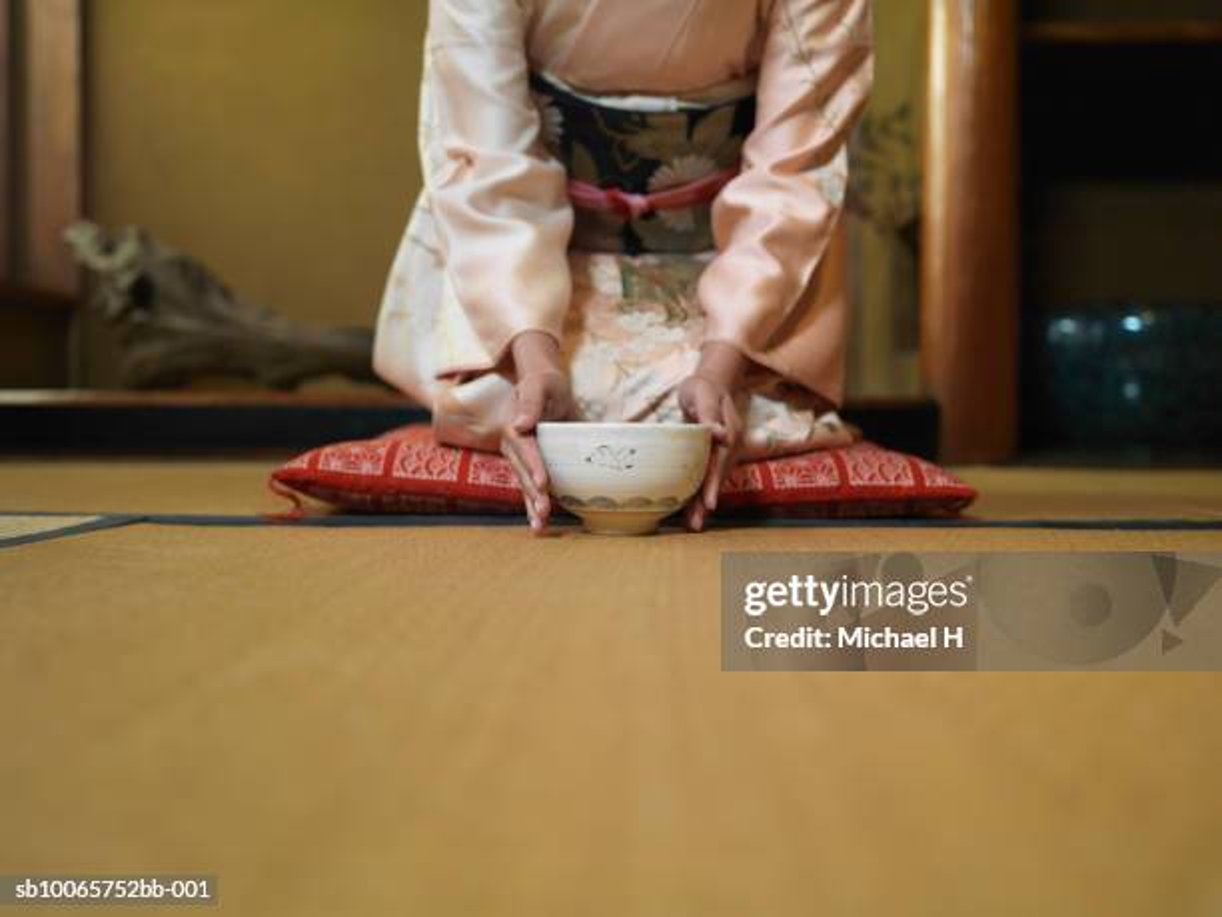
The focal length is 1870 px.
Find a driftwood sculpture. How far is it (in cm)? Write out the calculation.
Position in the image: (202, 318)
Opposite edges: (66, 238), (374, 378)
Span in pixels = √((374 - 66)² + (378 - 238)²) = 338 px
Actual span ≈ 45.4 cm
Distance = focal length × actual span / span in pixels = 1870 × 45.4 / 338 = 251.2 cm
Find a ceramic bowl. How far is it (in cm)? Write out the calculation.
Position in the image: (623, 472)
Opposite edges: (548, 474), (705, 468)
Span in pixels = √((705 - 548)² + (474 - 468)²) = 157 px
Actual span ≈ 11.1 cm
Distance = focal length × actual span / span in pixels = 1870 × 11.1 / 157 = 132.2 cm
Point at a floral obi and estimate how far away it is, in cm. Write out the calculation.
Position in the image: (643, 166)
Opposite edges: (546, 142), (725, 184)
Span in pixels = √((725 - 546)² + (184 - 142)²) = 184 px
Actual span ≈ 15.6 cm
Distance = focal length × actual span / span in pixels = 1870 × 15.6 / 184 = 158.5 cm
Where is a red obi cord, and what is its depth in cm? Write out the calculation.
Position in the image: (649, 200)
Opposite edges: (574, 204), (729, 182)
Span in pixels = √((729 - 574)² + (204 - 182)²) = 157 px
Actual span ≈ 13.3 cm
Distance = focal length × actual span / span in pixels = 1870 × 13.3 / 157 = 158.4 cm
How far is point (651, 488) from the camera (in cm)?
131.5
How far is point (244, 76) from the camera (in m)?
2.83
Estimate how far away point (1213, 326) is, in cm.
220.9
